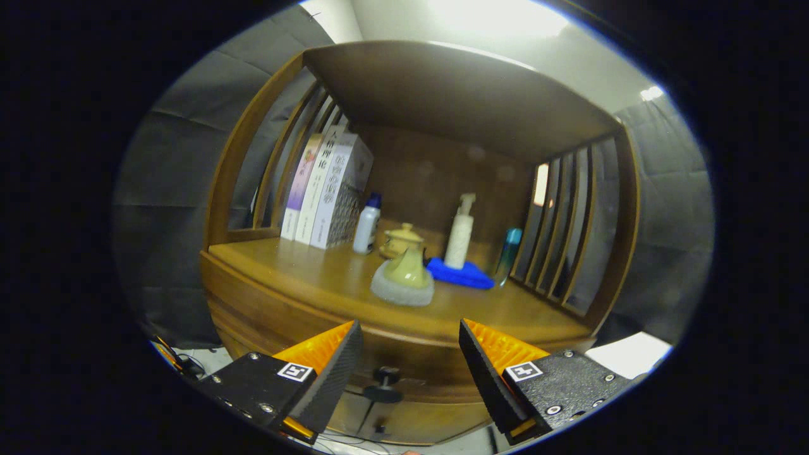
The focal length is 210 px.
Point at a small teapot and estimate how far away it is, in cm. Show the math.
Location: (402, 239)
Edge pixels: (381, 246), (417, 235)
Span in pixels = sqrt((417 - 381)^2 + (246 - 235)^2) = 38 px
True span: about 7.5 cm
Distance from the camera = focal length * true span / span in pixels = 210 * 7.5 / 38 = 41.4 cm
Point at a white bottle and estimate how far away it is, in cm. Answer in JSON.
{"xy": [369, 217], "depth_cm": 38.9}
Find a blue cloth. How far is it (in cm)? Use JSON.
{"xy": [468, 277], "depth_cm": 35.6}
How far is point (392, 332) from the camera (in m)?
0.160
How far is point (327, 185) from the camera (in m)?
0.341
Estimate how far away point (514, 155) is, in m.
0.470
